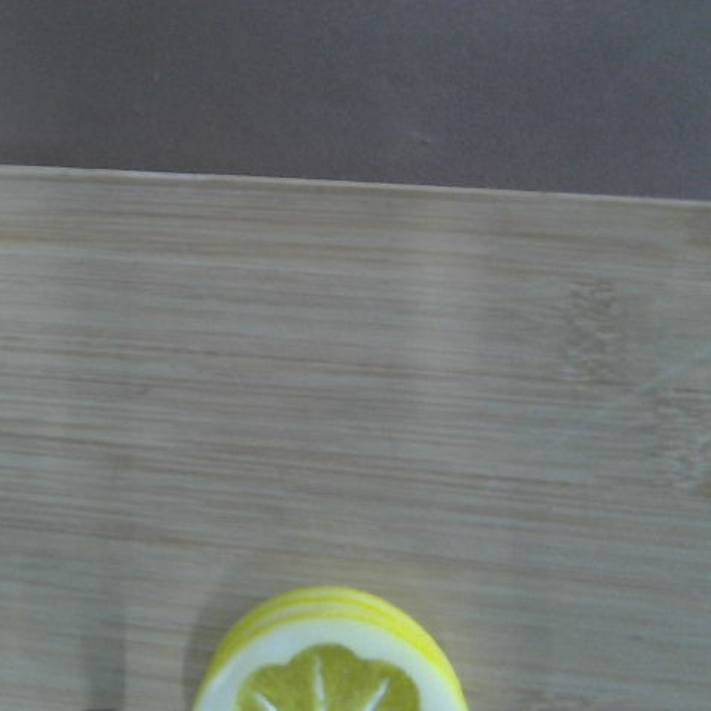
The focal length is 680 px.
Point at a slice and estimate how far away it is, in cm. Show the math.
Pixel: (316, 648)
Opposite edges: (218, 649), (439, 649)
Apparent size = 439 − 218 = 221 px
Physical size ≈ 5.0 cm
Distance = focal length × physical size / apparent size = 680 × 5.0 / 221 = 15.4 cm
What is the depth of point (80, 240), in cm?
17.4
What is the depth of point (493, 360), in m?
0.164
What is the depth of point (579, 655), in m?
0.159
